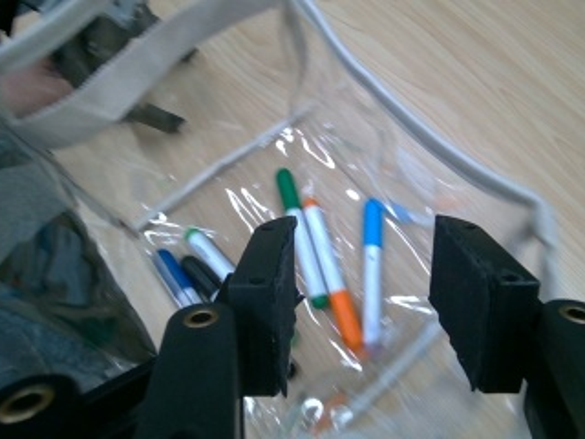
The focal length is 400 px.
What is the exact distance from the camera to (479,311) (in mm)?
70

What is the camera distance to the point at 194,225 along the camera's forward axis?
371mm

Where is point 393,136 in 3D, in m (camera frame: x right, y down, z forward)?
(0.101, -0.083, 0.388)

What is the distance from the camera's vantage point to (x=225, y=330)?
0.065 metres

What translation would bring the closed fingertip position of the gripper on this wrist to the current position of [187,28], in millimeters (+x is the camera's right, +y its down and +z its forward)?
(-87, -130, 151)

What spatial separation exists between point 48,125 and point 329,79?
0.929 ft

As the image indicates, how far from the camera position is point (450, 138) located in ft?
1.248

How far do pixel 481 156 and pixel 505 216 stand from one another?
6.5 cm

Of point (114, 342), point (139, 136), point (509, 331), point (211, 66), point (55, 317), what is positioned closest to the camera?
point (509, 331)

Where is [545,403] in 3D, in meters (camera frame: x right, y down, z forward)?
(0.041, 0.030, 0.061)

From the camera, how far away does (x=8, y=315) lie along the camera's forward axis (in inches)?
15.57

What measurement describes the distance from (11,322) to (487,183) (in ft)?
1.401

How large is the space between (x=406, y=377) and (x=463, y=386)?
0.144ft

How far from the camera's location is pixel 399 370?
0.979 ft

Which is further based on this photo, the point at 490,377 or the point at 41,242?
the point at 41,242

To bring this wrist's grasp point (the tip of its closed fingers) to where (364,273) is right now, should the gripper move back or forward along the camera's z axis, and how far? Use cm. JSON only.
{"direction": "forward", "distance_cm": 21.5}

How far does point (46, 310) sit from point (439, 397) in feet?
1.167

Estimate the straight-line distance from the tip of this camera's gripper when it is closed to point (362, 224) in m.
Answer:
0.247

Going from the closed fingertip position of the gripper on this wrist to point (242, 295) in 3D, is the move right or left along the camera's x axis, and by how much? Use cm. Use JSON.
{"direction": "left", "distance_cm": 2.8}

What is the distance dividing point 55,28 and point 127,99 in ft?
0.176

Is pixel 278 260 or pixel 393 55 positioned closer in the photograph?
pixel 278 260

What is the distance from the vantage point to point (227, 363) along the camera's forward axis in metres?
0.058

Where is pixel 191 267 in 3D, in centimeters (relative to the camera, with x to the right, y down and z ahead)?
(-8.4, 4.0, 34.1)

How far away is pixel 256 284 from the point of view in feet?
0.238

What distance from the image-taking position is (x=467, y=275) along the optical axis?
0.076 m

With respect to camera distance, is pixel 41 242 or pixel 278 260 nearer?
pixel 278 260

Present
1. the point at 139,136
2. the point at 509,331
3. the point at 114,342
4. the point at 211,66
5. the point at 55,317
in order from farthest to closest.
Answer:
the point at 211,66 → the point at 139,136 → the point at 55,317 → the point at 114,342 → the point at 509,331
